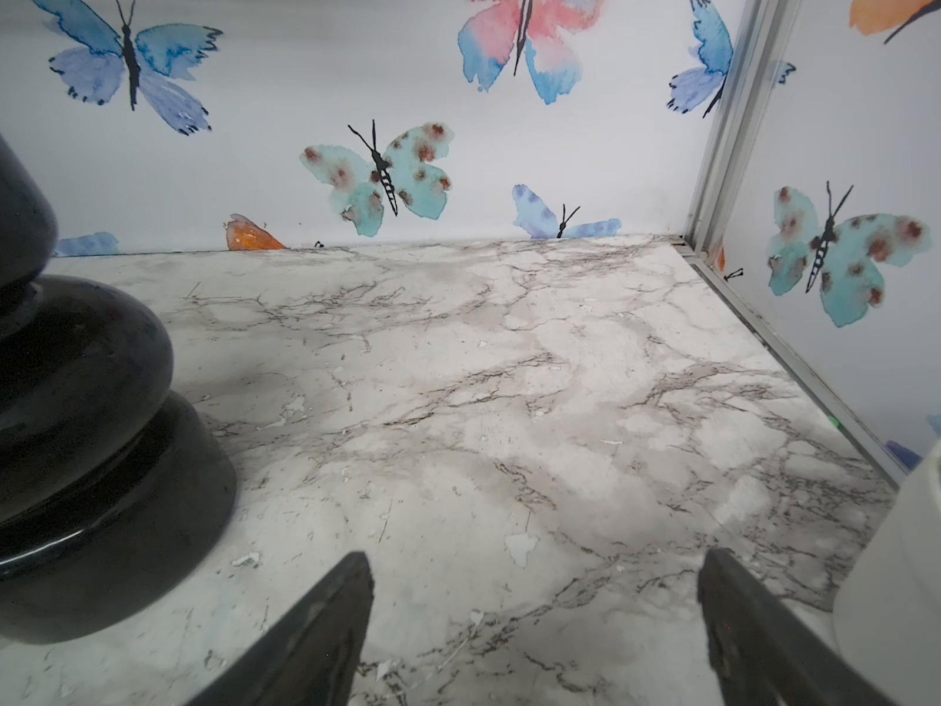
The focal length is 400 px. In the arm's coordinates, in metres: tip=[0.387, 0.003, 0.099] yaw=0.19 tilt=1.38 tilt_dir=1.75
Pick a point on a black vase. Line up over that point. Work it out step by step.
Black vase: at (96, 476)
Spot straight below the gripper: (515, 697)
Offset right in the picture ≈ -0.146 m
Offset up in the picture ≈ 0.035 m
Picture right, in the arm's axes = (cos(yaw), sin(yaw)) = (cos(0.19), sin(0.19)) = (0.982, 0.189)
Picture up, in the arm's axes = (-sin(yaw), cos(yaw)) = (-0.189, 0.982)
Move = offset right * picture right + offset up * picture up = -0.146 * (0.982, 0.189) + 0.035 * (-0.189, 0.982) = (-0.150, 0.007) m
Target = tip + move = (0.387, 0.003) + (-0.150, 0.007) = (0.237, 0.010) m
Distance to move = sqrt((-0.150)^2 + 0.007^2) = 0.150 m
Lined up to begin with (within 0.02 m)? 0.150 >= 0.02, so no
